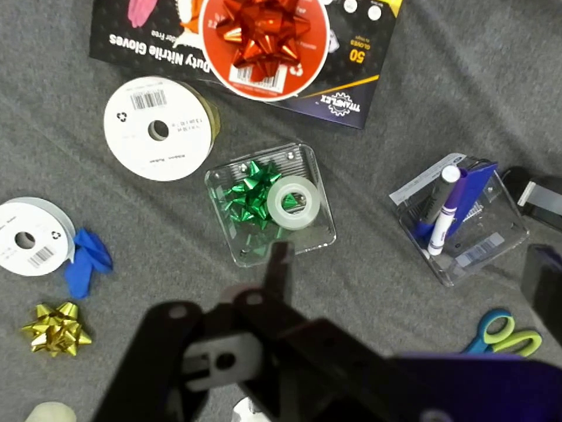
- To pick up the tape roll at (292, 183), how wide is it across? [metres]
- 0.054 m
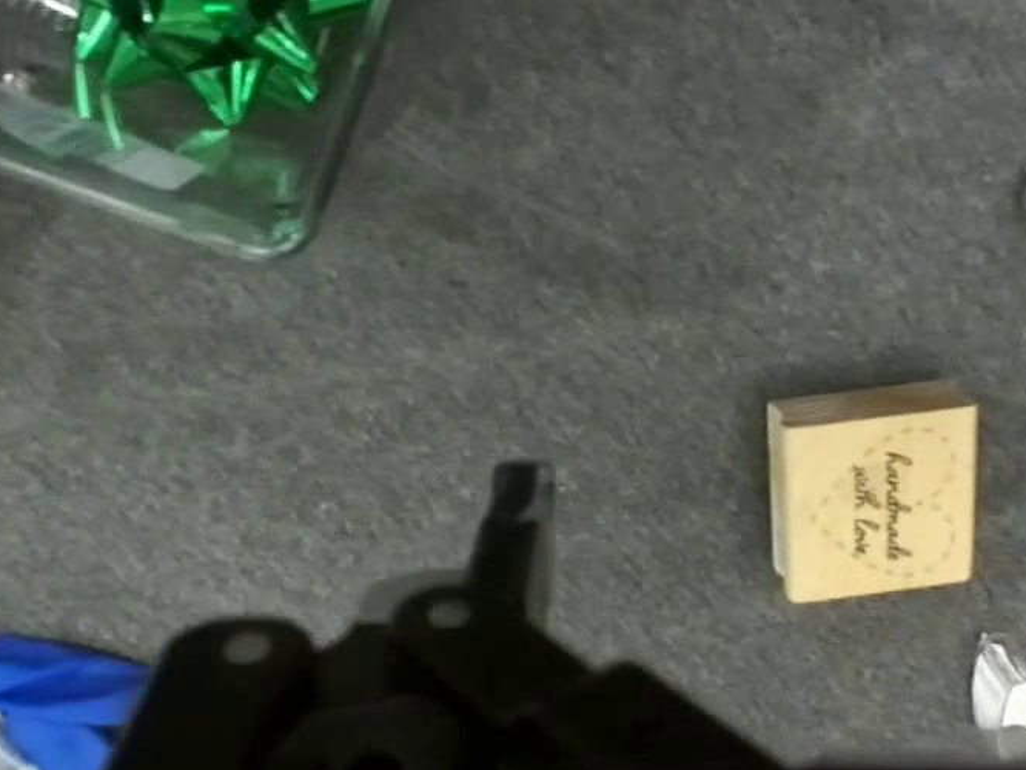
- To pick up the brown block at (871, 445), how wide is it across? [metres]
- 0.053 m
